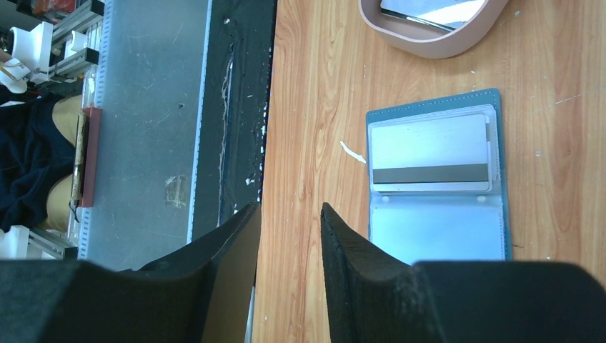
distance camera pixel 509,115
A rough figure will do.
219 millimeters

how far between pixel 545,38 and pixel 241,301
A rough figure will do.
256 millimeters

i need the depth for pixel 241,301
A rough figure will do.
103 millimeters

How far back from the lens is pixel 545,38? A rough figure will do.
210 millimeters

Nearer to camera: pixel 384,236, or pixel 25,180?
Pixel 384,236

